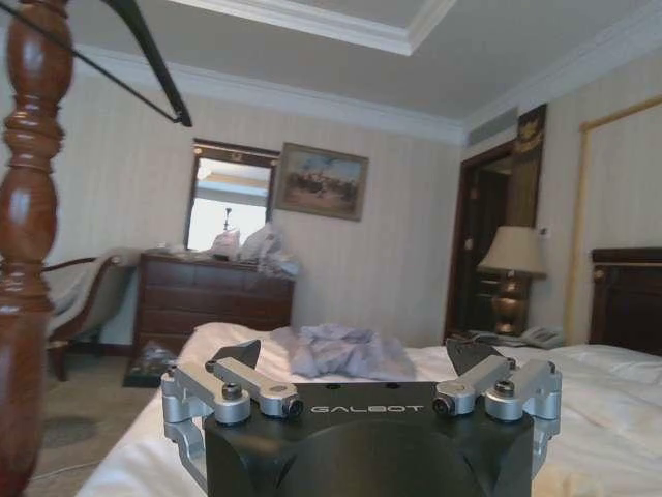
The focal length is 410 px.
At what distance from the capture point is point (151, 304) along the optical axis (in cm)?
300.9

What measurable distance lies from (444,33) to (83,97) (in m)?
2.91

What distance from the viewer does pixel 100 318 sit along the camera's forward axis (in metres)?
2.95

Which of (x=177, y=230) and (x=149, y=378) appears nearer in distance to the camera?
(x=149, y=378)

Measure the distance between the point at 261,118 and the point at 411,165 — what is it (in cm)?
149.4

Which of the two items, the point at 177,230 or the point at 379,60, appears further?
the point at 177,230

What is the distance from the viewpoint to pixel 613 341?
7.025 feet

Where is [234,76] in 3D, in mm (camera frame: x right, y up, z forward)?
(-878, 1557, 3574)

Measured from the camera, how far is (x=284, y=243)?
372.1cm

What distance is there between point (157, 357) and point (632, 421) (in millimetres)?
2798

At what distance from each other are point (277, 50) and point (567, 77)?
2.06 meters

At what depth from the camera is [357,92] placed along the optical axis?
365.6 centimetres

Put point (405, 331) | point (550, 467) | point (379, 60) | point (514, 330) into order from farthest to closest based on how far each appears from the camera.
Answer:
point (405, 331), point (379, 60), point (514, 330), point (550, 467)

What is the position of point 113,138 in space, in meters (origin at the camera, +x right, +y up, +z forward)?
(-1.864, 0.969, 3.416)

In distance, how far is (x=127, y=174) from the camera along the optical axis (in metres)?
3.44

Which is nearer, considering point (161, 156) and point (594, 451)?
point (594, 451)

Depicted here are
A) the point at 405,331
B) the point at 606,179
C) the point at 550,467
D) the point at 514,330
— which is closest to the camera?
the point at 550,467

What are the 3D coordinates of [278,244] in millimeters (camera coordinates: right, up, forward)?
(-443, 66, 3279)

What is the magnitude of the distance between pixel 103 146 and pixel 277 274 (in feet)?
6.07

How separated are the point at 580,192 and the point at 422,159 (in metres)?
1.72

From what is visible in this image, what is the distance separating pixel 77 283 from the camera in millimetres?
2703

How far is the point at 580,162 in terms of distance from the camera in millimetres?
2568

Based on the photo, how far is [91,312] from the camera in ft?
8.90
